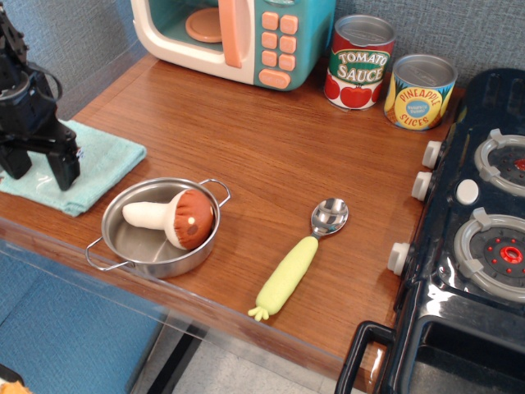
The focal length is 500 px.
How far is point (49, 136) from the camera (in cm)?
44.6
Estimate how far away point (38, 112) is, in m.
0.448
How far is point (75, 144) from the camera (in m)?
0.470
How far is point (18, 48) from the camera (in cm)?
40.4
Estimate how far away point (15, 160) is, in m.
0.491
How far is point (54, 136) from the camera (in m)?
0.446
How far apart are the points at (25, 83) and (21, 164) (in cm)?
11.0
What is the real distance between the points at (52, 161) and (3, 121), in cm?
5.2
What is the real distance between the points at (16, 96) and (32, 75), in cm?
3.2
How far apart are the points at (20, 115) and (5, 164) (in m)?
0.081
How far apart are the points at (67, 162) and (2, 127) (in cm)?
6.2
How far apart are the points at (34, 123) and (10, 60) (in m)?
0.063
